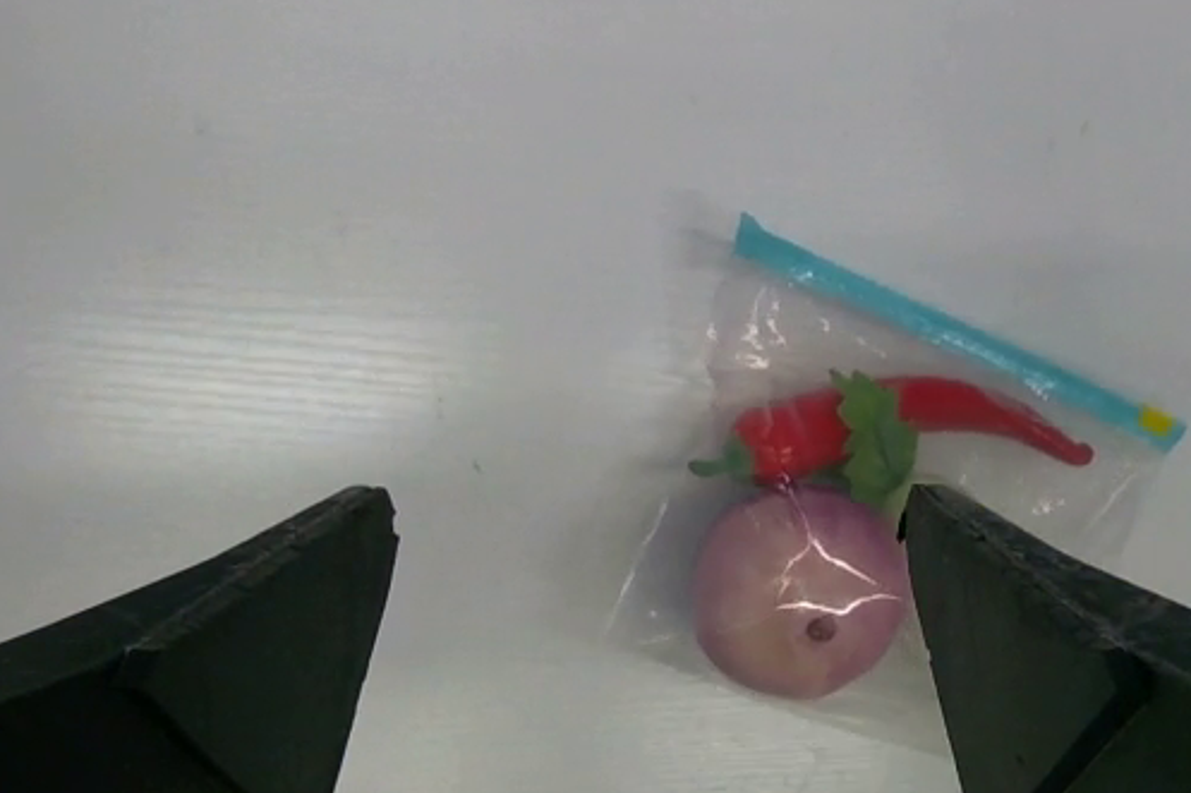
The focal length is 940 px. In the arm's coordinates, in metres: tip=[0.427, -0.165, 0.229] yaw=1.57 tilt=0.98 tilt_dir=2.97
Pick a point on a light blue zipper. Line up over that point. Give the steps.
Light blue zipper: at (777, 255)
Going straight down, the gripper lands at: (532, 481)
Gap right in the picture ≈ 0.095 m
Gap up in the picture ≈ 0.089 m
Picture right, in the arm's axes = (cos(yaw), sin(yaw)) = (cos(1.57), sin(1.57)) = (0.001, 1.000)
Picture up, in the arm's axes = (-sin(yaw), cos(yaw)) = (-1.000, 0.001)
Move = gap right * picture right + gap up * picture up = 0.095 * (0.001, 1.000) + 0.089 * (-1.000, 0.001) = (-0.089, 0.095) m
Target = tip + move = (0.427, -0.165) + (-0.089, 0.095) = (0.338, -0.070) m
Length of the move = sqrt((-0.089)^2 + 0.095^2) = 0.130 m
Lined up to begin with (within 0.02 m)? 0.130 >= 0.02, so no
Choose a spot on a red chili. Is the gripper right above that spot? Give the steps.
Red chili: at (799, 434)
Going straight down, the gripper lands at: (532, 481)
Gap right in the picture ≈ 0.089 m
Gap up in the picture ≈ 0.016 m
Picture right, in the arm's axes = (cos(yaw), sin(yaw)) = (cos(1.57), sin(1.57)) = (0.001, 1.000)
Picture up, in the arm's axes = (-sin(yaw), cos(yaw)) = (-1.000, 0.001)
Move = gap right * picture right + gap up * picture up = 0.089 * (0.001, 1.000) + 0.016 * (-1.000, 0.001) = (-0.016, 0.089) m
Target = tip + move = (0.427, -0.165) + (-0.016, 0.089) = (0.411, -0.076) m
Length of the move = sqrt((-0.016)^2 + 0.089^2) = 0.090 m
Lined up (within 0.02 m)? 0.090 >= 0.02, so no
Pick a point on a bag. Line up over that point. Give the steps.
Bag: at (856, 394)
Going straight down, the gripper lands at: (532, 481)
Gap right in the picture ≈ 0.112 m
Gap up in the picture ≈ 0.031 m
Picture right, in the arm's axes = (cos(yaw), sin(yaw)) = (cos(1.57), sin(1.57)) = (0.001, 1.000)
Picture up, in the arm's axes = (-sin(yaw), cos(yaw)) = (-1.000, 0.001)
Move = gap right * picture right + gap up * picture up = 0.112 * (0.001, 1.000) + 0.031 * (-1.000, 0.001) = (-0.031, 0.112) m
Target = tip + move = (0.427, -0.165) + (-0.031, 0.112) = (0.396, -0.053) m
Length of the move = sqrt((-0.031)^2 + 0.112^2) = 0.116 m
Lined up to begin with (within 0.02 m)? 0.116 >= 0.02, so no
